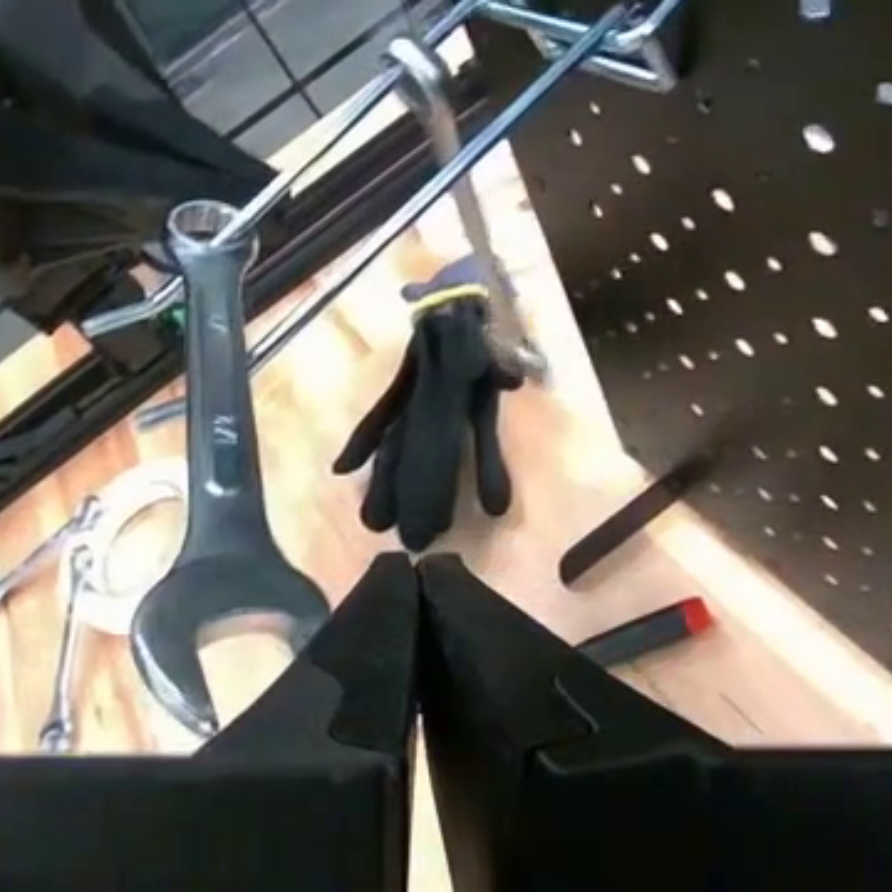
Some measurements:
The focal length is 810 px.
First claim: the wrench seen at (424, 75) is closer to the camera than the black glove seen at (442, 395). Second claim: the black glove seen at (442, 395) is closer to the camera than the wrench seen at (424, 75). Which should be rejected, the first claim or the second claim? the second claim
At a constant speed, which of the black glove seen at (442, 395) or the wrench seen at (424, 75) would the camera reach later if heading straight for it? the black glove
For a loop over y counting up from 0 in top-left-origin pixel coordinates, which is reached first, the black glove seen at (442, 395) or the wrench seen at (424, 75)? the wrench
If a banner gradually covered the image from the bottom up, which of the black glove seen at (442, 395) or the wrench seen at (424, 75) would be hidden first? the black glove
